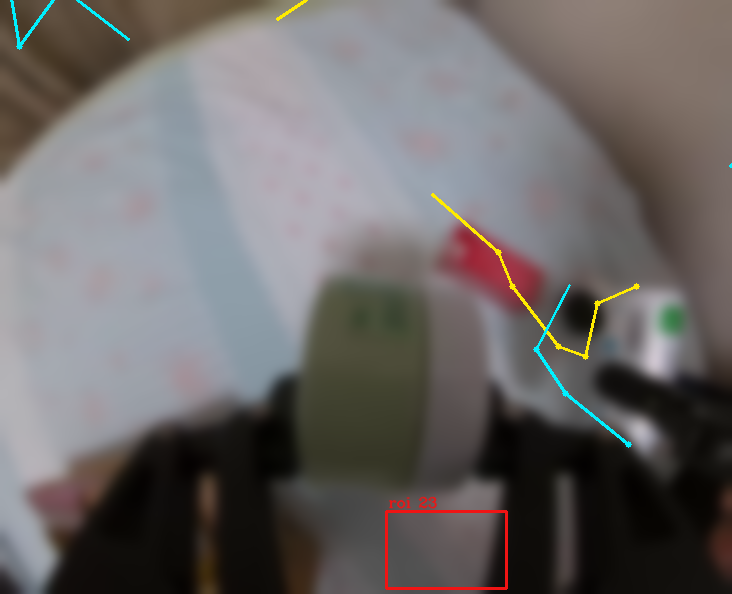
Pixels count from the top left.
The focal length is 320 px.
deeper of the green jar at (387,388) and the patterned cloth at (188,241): patterned cloth
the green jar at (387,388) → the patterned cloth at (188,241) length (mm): 315
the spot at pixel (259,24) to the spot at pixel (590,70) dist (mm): 603
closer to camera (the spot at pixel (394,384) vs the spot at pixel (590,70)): spot at pixel (394,384)
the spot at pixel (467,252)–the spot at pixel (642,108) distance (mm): 464
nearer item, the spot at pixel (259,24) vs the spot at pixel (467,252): spot at pixel (467,252)
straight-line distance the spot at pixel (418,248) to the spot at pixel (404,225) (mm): 28
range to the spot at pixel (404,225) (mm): 320
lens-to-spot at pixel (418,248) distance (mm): 316
